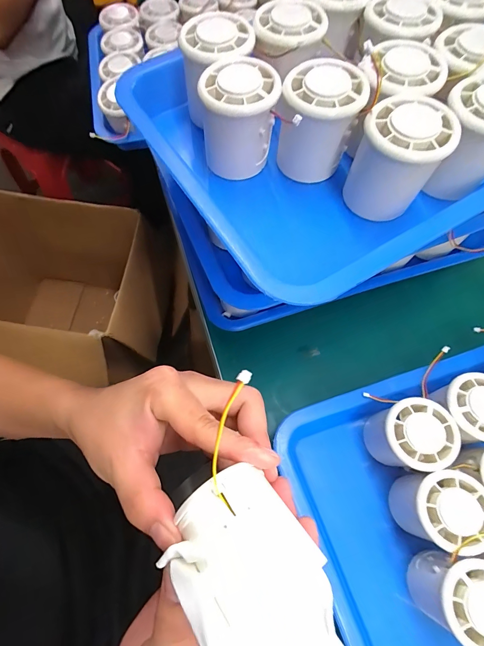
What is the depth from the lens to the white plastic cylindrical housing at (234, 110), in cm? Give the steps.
Opposite edges: (239, 57), (239, 180)
Physical size parallel to the image plane ≈ 9.6 cm
Size in pixels = 180 - 57 = 123 px
Focal length ≈ 320 px
Depth = focal length * physical size / size in pixels = 320 * 9.6 / 123 = 25.0 cm
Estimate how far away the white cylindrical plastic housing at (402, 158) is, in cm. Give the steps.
Opposite edges: (439, 101), (351, 211)
Physical size parallel to the image plane ≈ 10.1 cm
Size in pixels = sqrt((439 - 351)^2 + (211 - 101)^2) = 141 px
Depth = focal length * physical size / size in pixels = 320 * 10.1 / 141 = 22.9 cm
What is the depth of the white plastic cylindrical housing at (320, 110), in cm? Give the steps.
Opposite edges: (341, 60), (287, 177)
Physical size parallel to the image plane ≈ 9.8 cm
Size in pixels = sqrt((341 - 287)^2 + (177 - 60)^2) = 129 px
Depth = focal length * physical size / size in pixels = 320 * 9.8 / 129 = 24.3 cm
